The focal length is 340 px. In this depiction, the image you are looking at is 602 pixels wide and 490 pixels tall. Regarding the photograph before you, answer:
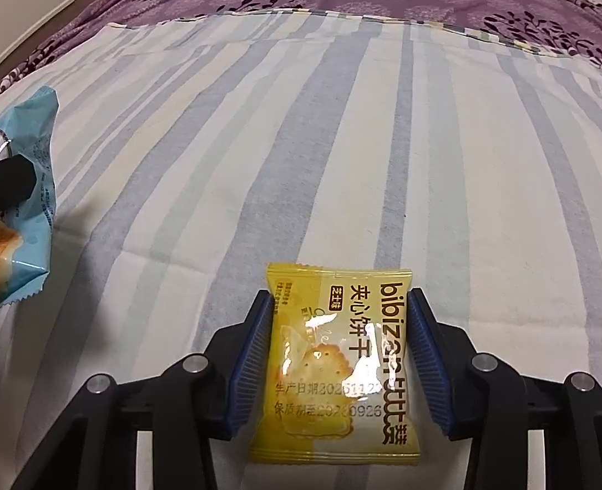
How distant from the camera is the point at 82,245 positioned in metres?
0.165

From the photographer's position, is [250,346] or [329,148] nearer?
[250,346]

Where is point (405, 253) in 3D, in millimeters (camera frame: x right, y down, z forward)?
(44, 4, 139)

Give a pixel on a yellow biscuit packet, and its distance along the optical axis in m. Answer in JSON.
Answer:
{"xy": [337, 370], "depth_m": 0.102}

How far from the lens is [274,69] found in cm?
25.4

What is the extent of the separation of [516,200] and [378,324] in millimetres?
103

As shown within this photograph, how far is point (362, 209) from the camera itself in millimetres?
155

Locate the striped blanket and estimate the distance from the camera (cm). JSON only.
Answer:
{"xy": [342, 148], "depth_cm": 18.1}

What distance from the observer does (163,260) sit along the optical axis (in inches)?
6.04

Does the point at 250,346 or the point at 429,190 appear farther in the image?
the point at 429,190

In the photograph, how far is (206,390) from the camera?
0.073m

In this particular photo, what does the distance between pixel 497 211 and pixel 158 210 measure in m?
0.173

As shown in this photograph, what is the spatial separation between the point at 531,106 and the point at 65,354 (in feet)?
1.086

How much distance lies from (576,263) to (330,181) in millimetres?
129

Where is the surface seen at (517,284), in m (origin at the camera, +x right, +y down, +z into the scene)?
(0.090, 0.019, 0.123)

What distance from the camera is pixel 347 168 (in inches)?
6.75

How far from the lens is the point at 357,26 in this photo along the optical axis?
40.9 cm

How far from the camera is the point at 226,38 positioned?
16.62 inches

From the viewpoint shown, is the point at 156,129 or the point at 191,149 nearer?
the point at 191,149
